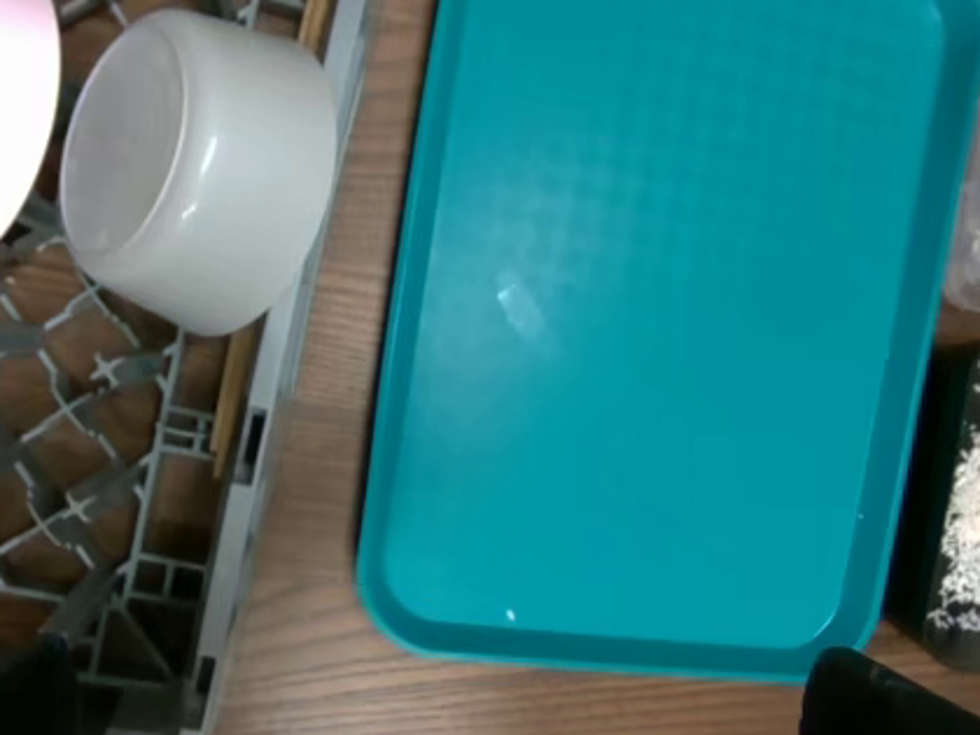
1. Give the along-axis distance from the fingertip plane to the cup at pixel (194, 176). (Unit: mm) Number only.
173
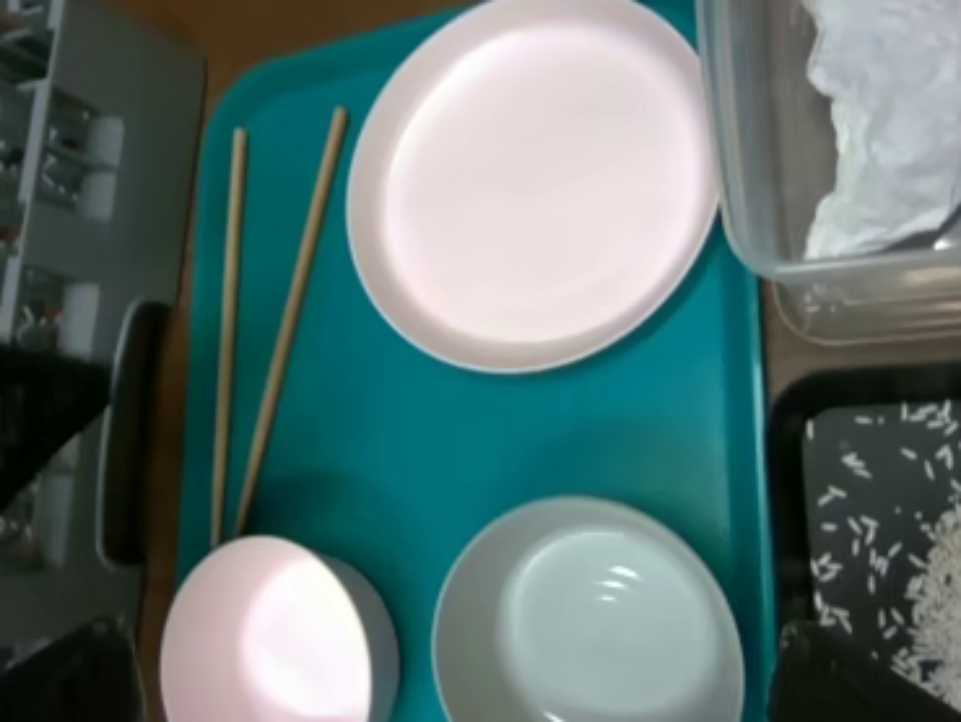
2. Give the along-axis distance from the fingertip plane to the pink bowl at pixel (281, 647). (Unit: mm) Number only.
252
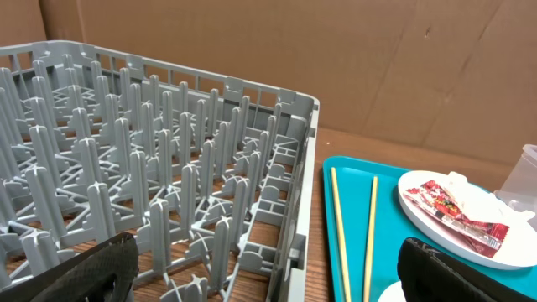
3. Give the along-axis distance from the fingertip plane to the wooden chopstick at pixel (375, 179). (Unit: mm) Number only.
312
